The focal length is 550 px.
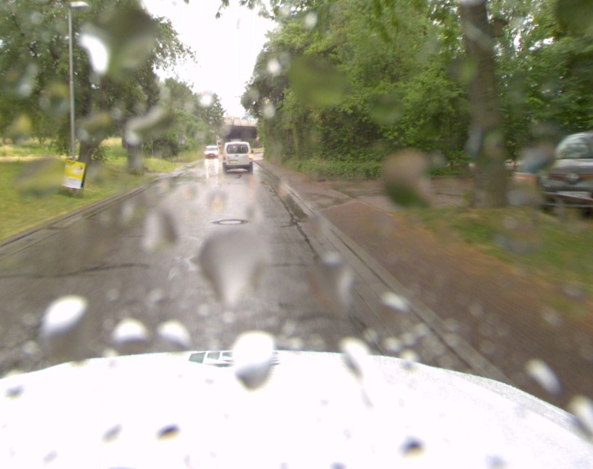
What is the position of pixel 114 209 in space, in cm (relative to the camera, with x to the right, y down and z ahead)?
(-466, -61, 1340)

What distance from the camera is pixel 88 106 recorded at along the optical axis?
25125 millimetres

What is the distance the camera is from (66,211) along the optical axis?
1304 centimetres

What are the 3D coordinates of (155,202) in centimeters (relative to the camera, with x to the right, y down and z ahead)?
(-396, -87, 1482)

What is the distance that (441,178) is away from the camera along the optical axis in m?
20.0

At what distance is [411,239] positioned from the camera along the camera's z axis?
28.5 feet

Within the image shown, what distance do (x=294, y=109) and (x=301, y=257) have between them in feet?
61.6

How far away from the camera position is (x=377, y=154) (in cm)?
2218

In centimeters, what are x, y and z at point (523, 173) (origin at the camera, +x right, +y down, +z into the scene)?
(321, -92, 837)

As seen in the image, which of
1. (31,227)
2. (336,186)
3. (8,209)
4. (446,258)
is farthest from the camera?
(336,186)

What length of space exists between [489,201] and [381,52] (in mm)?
14627

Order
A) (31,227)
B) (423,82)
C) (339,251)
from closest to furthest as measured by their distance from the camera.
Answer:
(339,251) < (31,227) < (423,82)

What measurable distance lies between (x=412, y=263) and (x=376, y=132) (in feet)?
52.4

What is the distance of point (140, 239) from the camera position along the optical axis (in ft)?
29.3

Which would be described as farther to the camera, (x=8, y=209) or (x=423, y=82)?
(x=423, y=82)

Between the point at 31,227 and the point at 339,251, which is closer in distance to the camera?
the point at 339,251

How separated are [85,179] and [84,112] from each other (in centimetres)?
597

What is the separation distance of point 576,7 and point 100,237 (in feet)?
68.7

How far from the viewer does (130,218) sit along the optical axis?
11726mm

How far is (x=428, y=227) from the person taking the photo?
31.4ft

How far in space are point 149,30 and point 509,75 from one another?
1420cm

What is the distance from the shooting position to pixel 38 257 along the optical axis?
7.87 metres

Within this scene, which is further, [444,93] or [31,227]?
[444,93]
